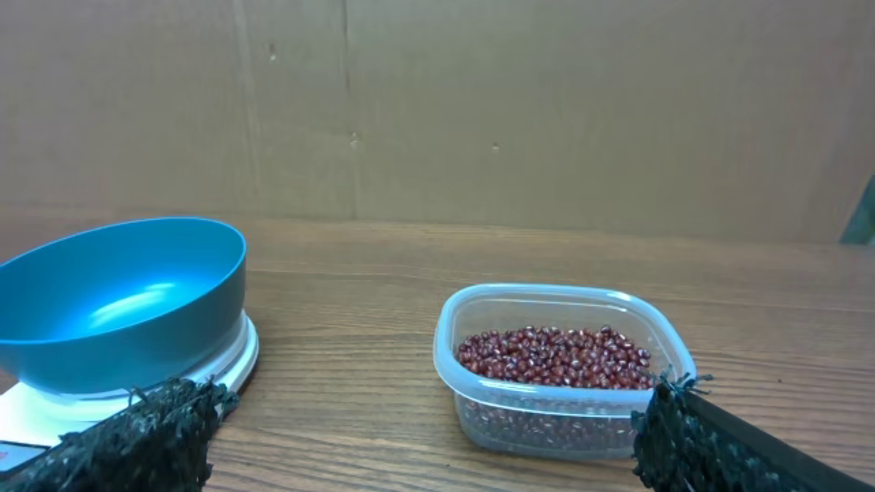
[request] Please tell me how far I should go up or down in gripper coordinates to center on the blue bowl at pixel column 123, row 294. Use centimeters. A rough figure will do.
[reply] Shift 12 centimeters down.
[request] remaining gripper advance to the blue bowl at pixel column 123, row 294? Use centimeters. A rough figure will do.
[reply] Around 25 centimeters forward.
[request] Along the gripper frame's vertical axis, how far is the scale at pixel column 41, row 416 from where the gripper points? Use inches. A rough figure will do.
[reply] Move the gripper 6 inches down.
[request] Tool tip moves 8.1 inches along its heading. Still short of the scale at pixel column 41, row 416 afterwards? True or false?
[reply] False
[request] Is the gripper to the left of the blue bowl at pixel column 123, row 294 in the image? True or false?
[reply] False
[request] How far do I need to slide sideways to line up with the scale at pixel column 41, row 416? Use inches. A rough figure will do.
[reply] I'd say 10 inches to the left.
